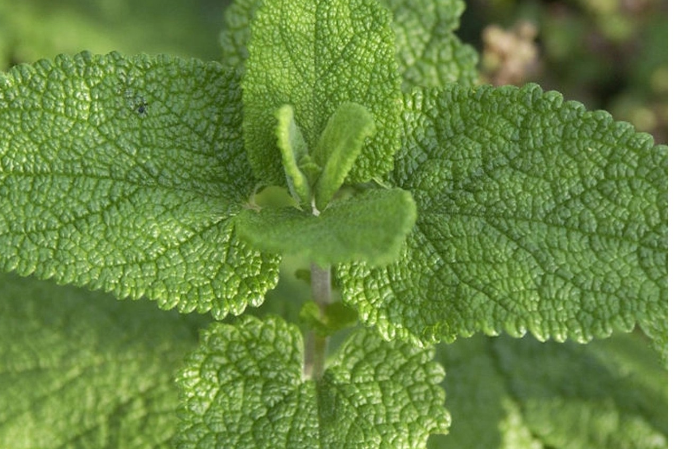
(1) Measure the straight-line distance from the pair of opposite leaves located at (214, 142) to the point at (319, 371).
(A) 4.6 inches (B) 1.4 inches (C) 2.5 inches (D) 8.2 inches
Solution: B
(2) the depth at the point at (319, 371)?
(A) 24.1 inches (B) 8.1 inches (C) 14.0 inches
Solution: B
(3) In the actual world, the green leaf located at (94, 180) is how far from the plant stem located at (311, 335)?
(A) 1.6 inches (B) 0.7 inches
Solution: A
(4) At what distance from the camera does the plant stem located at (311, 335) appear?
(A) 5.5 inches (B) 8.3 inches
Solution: B
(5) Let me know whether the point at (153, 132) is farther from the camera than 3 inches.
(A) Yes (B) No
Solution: A
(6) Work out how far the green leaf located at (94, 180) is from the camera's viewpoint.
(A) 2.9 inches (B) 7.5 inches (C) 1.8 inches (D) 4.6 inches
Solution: B
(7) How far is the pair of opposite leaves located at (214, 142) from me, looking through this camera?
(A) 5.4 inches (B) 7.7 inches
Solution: B
